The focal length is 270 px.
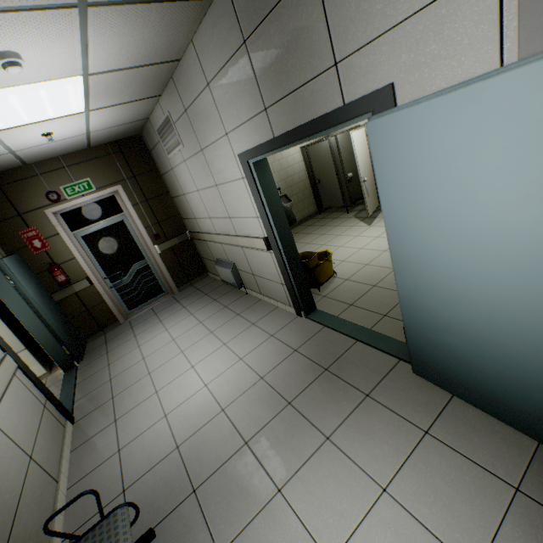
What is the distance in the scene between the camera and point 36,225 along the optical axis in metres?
4.79

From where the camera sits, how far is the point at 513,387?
1605 mm

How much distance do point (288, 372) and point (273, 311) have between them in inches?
51.5

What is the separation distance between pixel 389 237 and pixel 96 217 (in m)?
5.61

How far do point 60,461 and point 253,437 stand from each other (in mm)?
2052

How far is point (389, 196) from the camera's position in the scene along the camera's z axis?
1.70m

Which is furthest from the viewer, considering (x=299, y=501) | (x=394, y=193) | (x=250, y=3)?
(x=250, y=3)

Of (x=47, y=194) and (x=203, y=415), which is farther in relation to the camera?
(x=47, y=194)

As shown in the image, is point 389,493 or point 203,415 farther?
point 203,415

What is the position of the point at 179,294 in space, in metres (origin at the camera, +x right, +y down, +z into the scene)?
(-2.09, 0.53, 6.16)

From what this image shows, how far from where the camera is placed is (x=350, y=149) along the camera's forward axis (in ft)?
23.1

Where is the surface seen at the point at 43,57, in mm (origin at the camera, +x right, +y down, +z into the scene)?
(-1737, -1634, 2070)

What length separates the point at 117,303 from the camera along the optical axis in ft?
18.9

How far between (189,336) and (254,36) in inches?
149

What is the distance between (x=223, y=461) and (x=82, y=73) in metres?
3.66

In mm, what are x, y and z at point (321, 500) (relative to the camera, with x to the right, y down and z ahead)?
(331, 1501, 1782)

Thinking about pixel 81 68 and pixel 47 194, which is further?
pixel 47 194

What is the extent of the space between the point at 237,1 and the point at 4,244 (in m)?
5.23

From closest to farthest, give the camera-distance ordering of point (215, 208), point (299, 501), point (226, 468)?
1. point (299, 501)
2. point (226, 468)
3. point (215, 208)

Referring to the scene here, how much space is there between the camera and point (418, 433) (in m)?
1.94

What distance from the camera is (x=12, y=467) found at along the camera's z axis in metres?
2.11

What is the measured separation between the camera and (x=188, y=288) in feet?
20.7

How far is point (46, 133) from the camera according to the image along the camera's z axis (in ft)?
11.6
